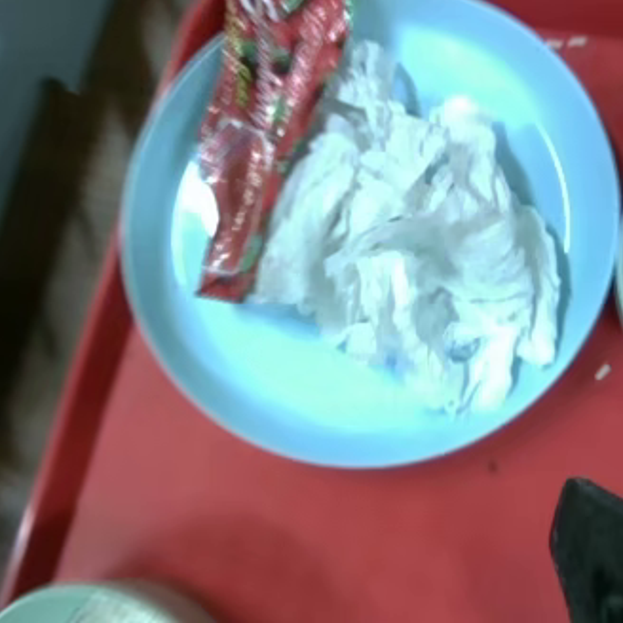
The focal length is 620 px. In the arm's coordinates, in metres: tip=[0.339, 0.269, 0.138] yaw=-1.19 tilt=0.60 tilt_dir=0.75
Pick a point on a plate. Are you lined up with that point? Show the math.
Plate: pixel (320, 407)
Where the gripper would land if lowered straight down: (349, 417)
Gap right in the picture ≈ -0.012 m
Gap up in the picture ≈ 0.004 m
Picture right, in the arm's axes = (cos(yaw), sin(yaw)) = (cos(-1.19), sin(-1.19)) = (0.372, -0.928)
Picture up, in the arm's axes = (-sin(yaw), cos(yaw)) = (0.928, 0.372)
Move = gap right × picture right + gap up × picture up = -0.012 × (0.372, -0.928) + 0.004 × (0.928, 0.372) = (-0.001, 0.013) m
Target = tip + move = (0.339, 0.269) + (-0.001, 0.013) = (0.338, 0.282) m
Length of the move = √((-0.001)² + 0.013²) = 0.013 m
Lined up (within 0.02 m)? 0.013 < 0.02, so yes
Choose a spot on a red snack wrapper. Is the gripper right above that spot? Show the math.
Red snack wrapper: pixel (289, 2)
Where the gripper would land if lowered straight down: (349, 417)
Gap right in the picture ≈ -0.020 m
Gap up in the picture ≈ 0.163 m
Picture right, in the arm's axes = (cos(yaw), sin(yaw)) = (cos(-1.19), sin(-1.19)) = (0.372, -0.928)
Picture up, in the arm's axes = (-sin(yaw), cos(yaw)) = (0.928, 0.372)
Move = gap right × picture right + gap up × picture up = -0.020 × (0.372, -0.928) + 0.163 × (0.928, 0.372) = (0.144, 0.079) m
Target = tip + move = (0.339, 0.269) + (0.144, 0.079) = (0.483, 0.348) m
Length of the move = √(0.144² + 0.079²) = 0.164 m
Lined up (within 0.02 m)? 0.164 ≥ 0.02, so no
